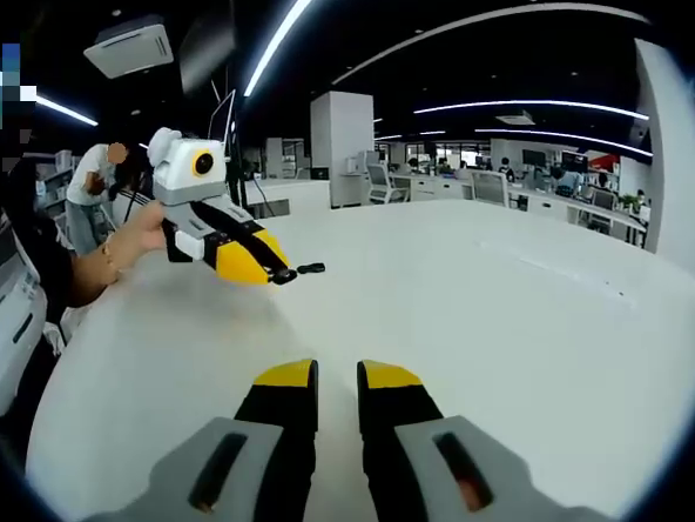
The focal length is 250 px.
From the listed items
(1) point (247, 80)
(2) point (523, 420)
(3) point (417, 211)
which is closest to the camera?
(2) point (523, 420)

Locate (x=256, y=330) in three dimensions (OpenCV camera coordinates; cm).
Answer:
(-7.6, 5.9, 19.3)

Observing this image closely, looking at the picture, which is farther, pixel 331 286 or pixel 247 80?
pixel 247 80

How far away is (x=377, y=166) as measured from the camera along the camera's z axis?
3327 mm

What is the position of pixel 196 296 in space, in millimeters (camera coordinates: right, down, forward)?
(-170, 41, 240)

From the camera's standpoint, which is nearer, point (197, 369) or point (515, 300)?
point (197, 369)

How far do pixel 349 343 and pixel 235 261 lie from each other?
11.6 cm

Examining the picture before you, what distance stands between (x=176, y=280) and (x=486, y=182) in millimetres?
2498

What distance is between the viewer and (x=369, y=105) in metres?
4.399

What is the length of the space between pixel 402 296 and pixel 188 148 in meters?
0.265

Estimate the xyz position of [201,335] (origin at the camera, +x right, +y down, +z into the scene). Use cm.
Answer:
(-12.6, 6.6, 18.1)

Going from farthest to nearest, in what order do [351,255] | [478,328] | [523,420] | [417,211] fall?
1. [417,211]
2. [351,255]
3. [478,328]
4. [523,420]

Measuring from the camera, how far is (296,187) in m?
2.039

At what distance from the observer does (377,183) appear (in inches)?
135.69

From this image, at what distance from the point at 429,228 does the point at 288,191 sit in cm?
175.1

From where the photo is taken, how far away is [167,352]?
0.506 ft

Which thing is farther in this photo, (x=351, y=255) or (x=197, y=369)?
(x=351, y=255)

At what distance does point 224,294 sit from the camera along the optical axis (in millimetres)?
249

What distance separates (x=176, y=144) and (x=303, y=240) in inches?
10.60

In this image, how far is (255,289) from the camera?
260 millimetres

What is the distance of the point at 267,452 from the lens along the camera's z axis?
4.7cm

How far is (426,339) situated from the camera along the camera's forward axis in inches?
7.17

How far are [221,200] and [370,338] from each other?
0.725 ft
